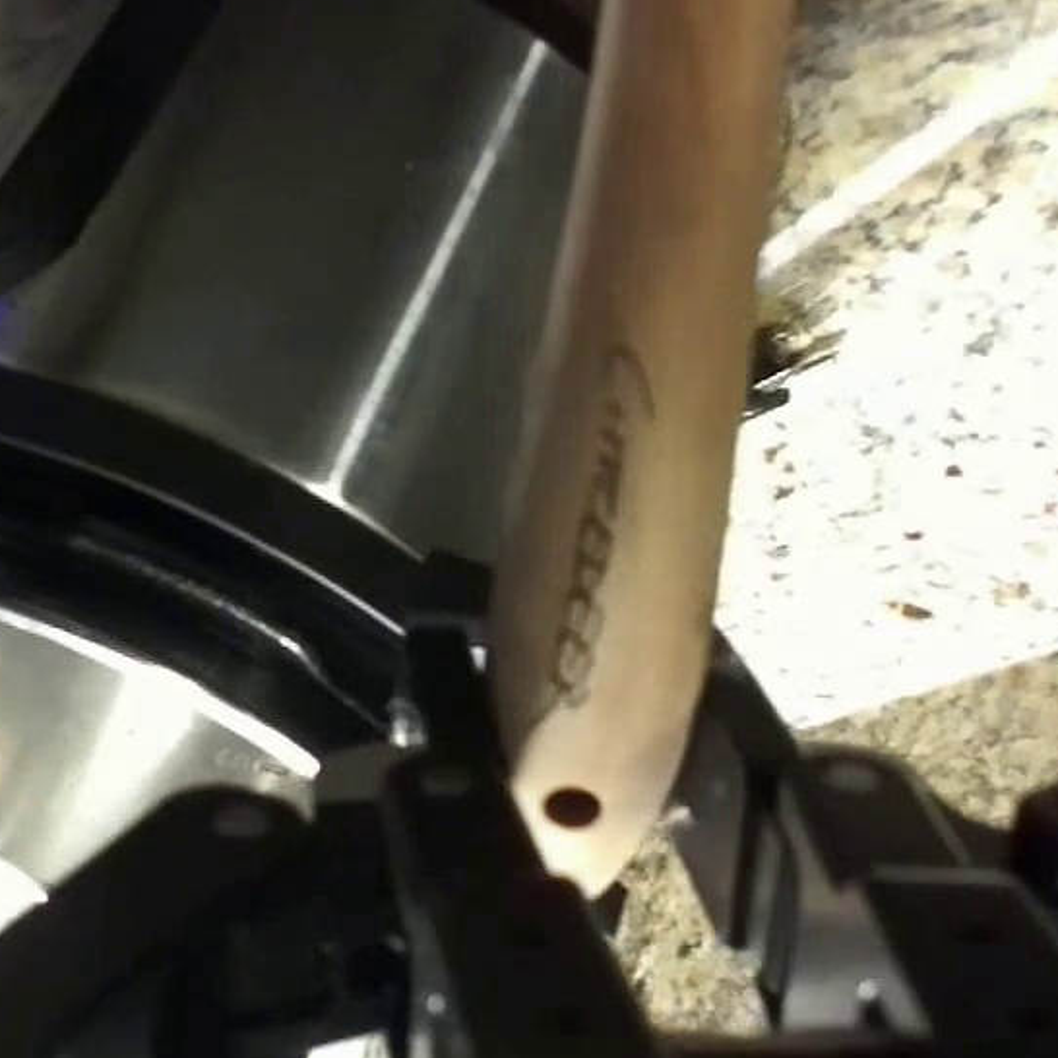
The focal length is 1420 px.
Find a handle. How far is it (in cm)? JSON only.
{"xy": [617, 533], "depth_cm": 14.5}
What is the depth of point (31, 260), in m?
0.269
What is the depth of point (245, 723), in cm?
26.2
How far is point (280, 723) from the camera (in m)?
0.263
